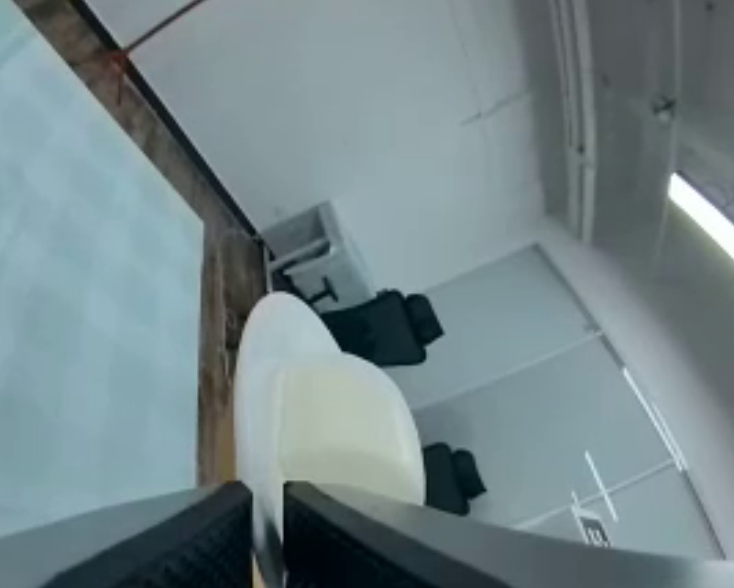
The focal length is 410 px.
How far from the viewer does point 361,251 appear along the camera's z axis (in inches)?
143.00

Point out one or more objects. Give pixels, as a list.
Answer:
- plate (306,408)

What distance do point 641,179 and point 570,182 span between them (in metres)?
0.60

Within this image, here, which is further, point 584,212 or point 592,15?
point 584,212

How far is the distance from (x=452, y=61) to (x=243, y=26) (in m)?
1.41

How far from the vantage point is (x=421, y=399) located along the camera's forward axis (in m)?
3.23

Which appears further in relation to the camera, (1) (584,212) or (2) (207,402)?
(1) (584,212)

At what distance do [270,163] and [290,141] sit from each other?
216 millimetres

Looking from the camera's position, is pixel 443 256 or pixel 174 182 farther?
pixel 443 256

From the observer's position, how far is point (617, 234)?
3.53 m

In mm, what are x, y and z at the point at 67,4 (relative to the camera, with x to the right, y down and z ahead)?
(-1573, -1652, 1613)

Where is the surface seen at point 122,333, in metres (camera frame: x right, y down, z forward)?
(-0.228, 0.040, 0.345)

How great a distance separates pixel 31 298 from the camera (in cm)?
25.0

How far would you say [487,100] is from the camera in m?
2.95

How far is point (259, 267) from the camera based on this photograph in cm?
313.3

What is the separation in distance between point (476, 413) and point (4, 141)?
316.6 cm

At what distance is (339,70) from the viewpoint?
98.63 inches

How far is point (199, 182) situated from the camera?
103.05 inches
